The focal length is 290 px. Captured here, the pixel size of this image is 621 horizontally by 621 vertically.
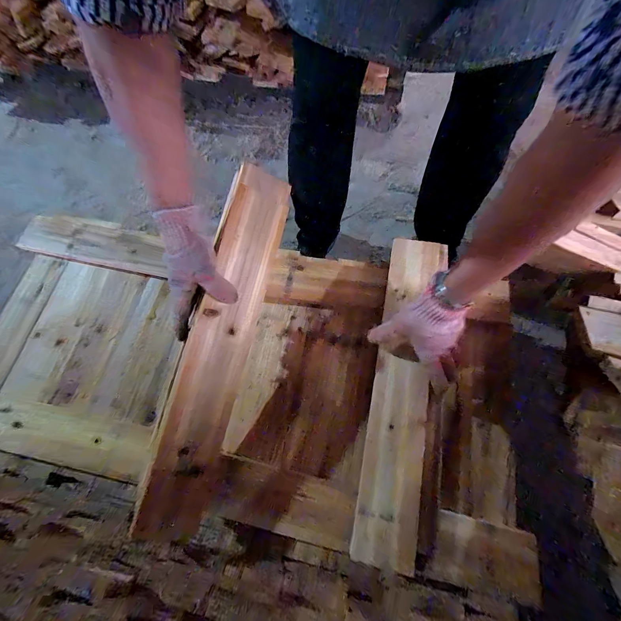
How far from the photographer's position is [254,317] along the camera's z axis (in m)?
0.432

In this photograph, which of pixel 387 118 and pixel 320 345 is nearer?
pixel 320 345

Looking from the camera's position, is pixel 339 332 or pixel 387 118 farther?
pixel 387 118

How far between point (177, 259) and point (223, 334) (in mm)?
117

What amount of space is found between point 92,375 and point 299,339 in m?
0.384

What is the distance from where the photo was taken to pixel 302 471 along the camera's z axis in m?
0.471

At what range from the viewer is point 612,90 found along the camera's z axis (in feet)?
0.639

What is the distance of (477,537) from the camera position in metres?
0.425

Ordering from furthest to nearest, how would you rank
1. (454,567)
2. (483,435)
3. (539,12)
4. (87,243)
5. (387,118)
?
1. (387,118)
2. (87,243)
3. (483,435)
4. (454,567)
5. (539,12)

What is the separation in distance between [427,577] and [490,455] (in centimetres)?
20.2

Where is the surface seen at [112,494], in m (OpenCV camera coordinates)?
(-0.311, 0.289, 0.455)

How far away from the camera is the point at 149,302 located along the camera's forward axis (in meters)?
0.587

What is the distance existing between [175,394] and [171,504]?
0.529 feet

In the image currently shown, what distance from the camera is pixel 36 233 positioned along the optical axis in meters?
0.645

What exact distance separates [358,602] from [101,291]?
688mm

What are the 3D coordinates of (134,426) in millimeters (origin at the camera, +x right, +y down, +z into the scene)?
(-301, 199, 497)

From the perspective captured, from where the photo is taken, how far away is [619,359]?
1.267 feet

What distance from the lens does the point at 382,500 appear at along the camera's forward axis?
40.9cm

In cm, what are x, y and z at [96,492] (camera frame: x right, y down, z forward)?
(-33.6, 28.6, 45.6)

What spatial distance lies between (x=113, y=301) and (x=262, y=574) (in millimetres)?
545

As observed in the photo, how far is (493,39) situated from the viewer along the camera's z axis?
364mm

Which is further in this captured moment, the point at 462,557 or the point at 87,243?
the point at 87,243

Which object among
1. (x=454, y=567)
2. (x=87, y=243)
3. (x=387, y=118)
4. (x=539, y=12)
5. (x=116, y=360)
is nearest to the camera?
(x=539, y=12)
